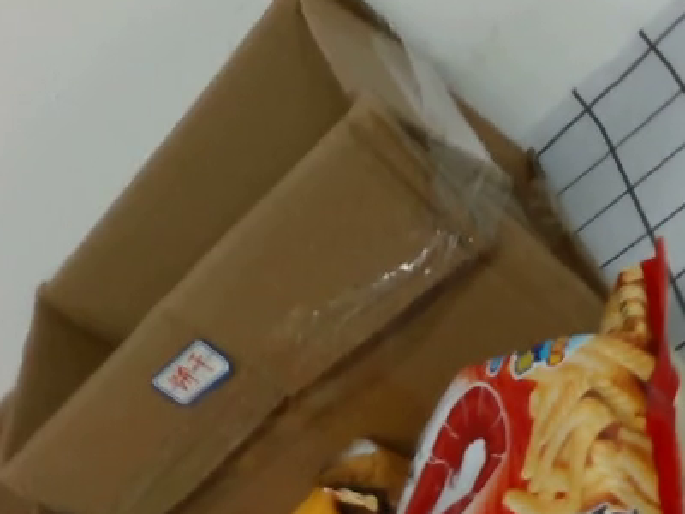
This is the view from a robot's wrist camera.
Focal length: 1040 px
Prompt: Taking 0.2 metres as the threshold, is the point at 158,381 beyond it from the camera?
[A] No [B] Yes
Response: B

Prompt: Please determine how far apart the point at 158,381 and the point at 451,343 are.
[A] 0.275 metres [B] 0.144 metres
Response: B

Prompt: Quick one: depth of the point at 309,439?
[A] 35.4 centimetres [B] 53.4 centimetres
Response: B

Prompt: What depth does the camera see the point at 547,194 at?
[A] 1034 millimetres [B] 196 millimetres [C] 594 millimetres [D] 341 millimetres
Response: C

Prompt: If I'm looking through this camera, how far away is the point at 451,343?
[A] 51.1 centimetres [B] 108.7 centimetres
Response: A

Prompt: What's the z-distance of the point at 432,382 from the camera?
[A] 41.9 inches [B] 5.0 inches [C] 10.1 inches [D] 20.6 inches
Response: D

